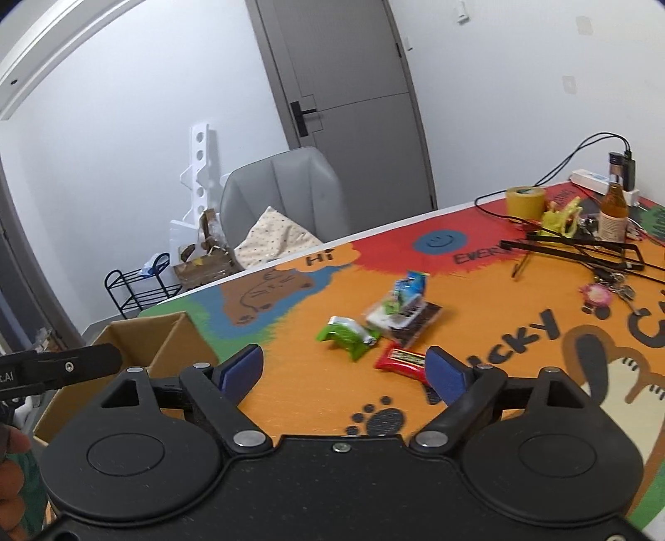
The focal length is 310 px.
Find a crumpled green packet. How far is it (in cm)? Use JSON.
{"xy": [347, 335], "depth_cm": 33.7}
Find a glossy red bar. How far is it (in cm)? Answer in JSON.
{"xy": [401, 360], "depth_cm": 29.2}
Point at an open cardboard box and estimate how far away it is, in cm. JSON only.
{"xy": [166, 346], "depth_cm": 26.7}
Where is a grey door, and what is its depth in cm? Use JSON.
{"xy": [349, 75], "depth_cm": 169.6}
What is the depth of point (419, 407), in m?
0.259
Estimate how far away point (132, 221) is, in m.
1.896
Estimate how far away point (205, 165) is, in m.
1.750
